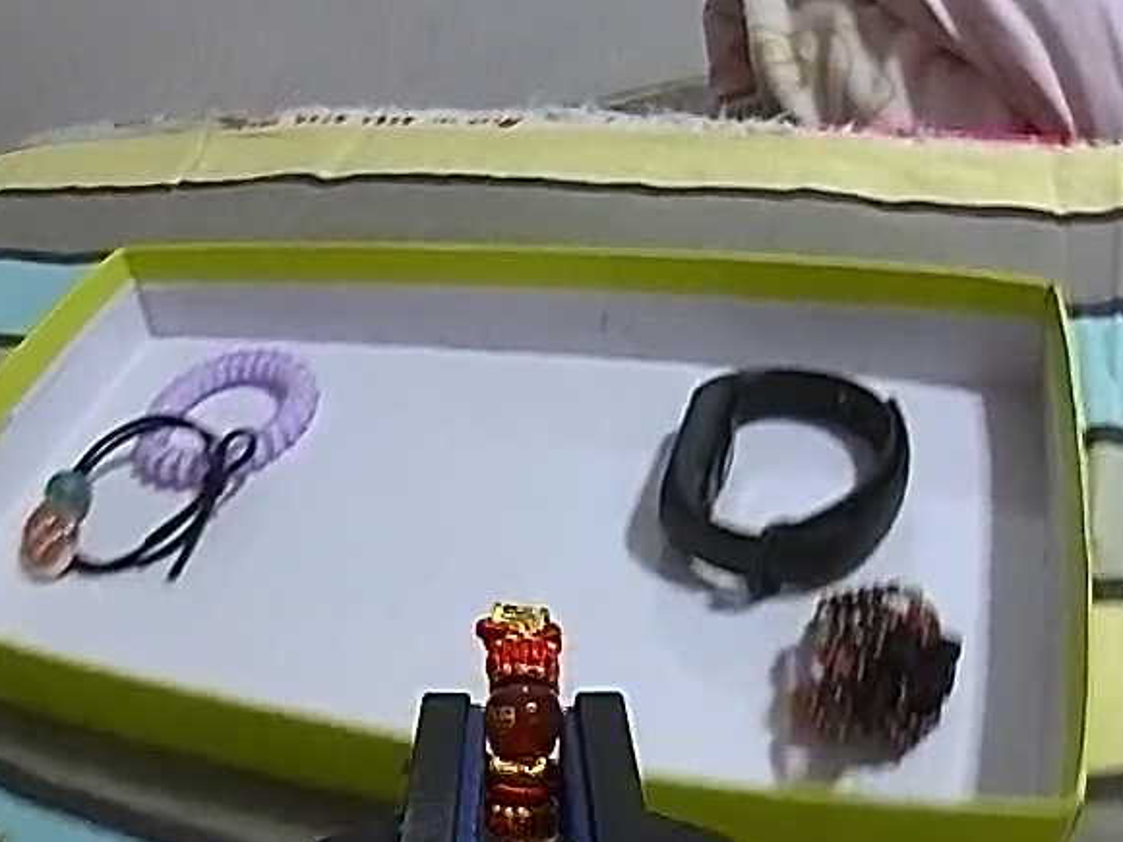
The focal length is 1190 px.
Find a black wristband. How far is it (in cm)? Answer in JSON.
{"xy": [812, 552], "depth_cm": 24.7}
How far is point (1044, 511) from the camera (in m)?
0.26
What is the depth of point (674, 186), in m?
0.40
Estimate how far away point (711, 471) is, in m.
0.27
